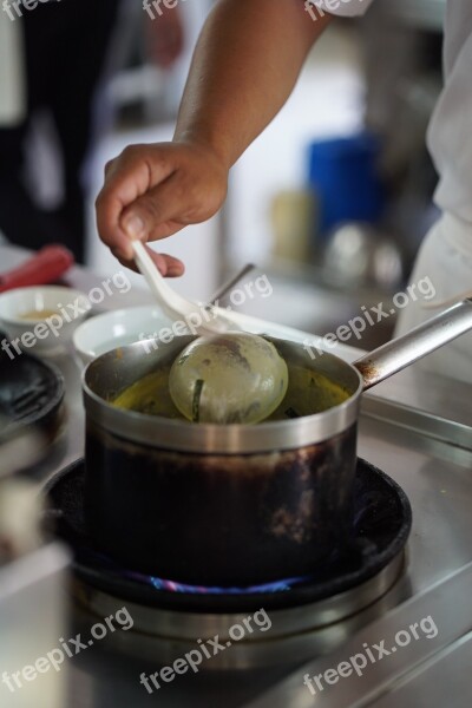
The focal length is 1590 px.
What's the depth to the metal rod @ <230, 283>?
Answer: 1.260 m
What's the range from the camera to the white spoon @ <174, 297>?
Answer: 1.029 m
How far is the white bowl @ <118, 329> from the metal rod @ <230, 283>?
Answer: 0.100 m
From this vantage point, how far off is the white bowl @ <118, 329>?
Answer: 1.283 m
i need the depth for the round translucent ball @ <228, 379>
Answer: 0.964 m
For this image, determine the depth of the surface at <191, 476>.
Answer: 0.906 m
